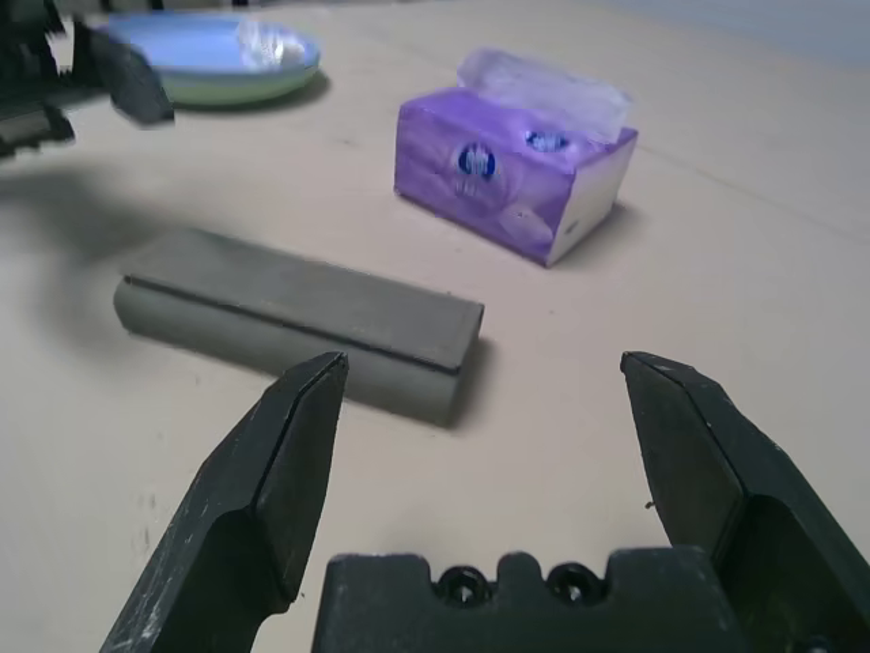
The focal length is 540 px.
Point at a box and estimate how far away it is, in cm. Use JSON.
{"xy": [521, 180], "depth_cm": 29.1}
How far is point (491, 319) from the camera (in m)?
0.272
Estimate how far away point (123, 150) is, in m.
0.371
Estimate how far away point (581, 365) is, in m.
0.253
